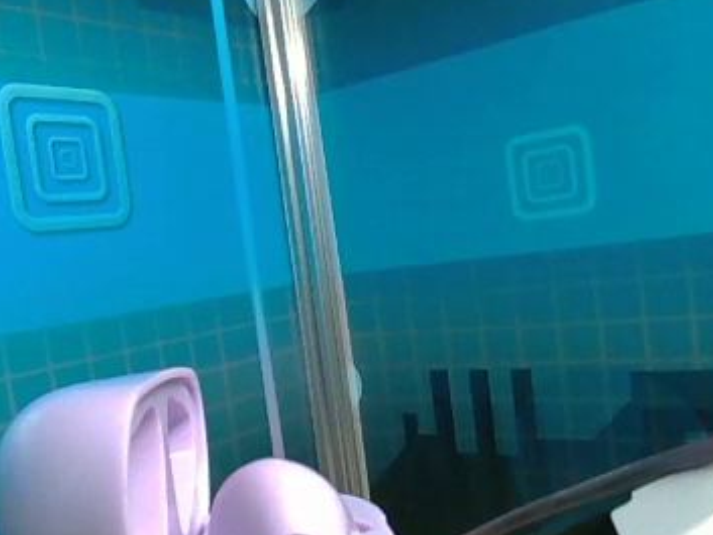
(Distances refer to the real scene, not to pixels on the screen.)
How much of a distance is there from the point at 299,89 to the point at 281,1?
3.62 inches

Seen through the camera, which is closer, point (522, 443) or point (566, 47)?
point (566, 47)

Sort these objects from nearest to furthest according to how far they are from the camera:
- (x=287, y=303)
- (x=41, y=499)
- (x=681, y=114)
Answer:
(x=41, y=499) < (x=681, y=114) < (x=287, y=303)

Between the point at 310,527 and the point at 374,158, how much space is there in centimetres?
76.4

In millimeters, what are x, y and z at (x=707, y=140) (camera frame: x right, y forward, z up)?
(272, 644, 98)

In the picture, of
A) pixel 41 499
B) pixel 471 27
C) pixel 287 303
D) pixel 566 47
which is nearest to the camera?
pixel 41 499

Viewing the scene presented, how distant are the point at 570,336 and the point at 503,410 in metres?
0.10

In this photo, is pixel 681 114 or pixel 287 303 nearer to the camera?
pixel 681 114

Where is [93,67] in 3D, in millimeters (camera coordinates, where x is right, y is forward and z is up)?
(-222, 661, 169)

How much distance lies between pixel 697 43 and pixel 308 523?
0.67 meters

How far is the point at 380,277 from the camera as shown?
0.82m

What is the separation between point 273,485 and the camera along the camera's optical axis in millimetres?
63

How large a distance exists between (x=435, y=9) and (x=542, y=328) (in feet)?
1.02

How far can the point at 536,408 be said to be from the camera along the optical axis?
740 mm

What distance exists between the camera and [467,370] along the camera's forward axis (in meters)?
0.78

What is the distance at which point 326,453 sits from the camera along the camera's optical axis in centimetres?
84.5

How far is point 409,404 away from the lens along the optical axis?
81.6cm

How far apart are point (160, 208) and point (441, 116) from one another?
10.98 inches

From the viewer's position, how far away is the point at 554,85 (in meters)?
0.71

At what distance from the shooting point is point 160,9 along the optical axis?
0.73m

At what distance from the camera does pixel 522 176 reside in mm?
729

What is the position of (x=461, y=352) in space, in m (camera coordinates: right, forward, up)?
(0.101, 0.777, -0.084)
